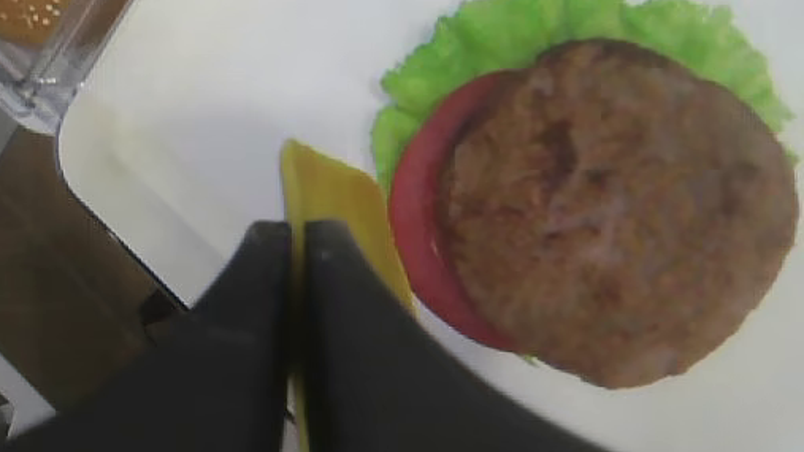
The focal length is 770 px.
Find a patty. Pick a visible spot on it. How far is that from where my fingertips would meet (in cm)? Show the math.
Where the fingertips would meet: at (298, 279), depth ≈ 12.2 cm
Patty: at (619, 195), depth ≈ 21.0 cm
Ahead = object depth − fingertip depth = 21.0 − 12.2 = 8.8 cm
Right of the fingertips ≈ 8.6 cm
Down from the fingertips ≈ -0.5 cm
Distance = √(ahead² + right² + down²) = √(8.8² + 8.6² + (-0.5)²) = 12.3 cm
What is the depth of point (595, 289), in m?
0.209
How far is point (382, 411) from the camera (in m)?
0.065
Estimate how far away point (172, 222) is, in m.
0.311
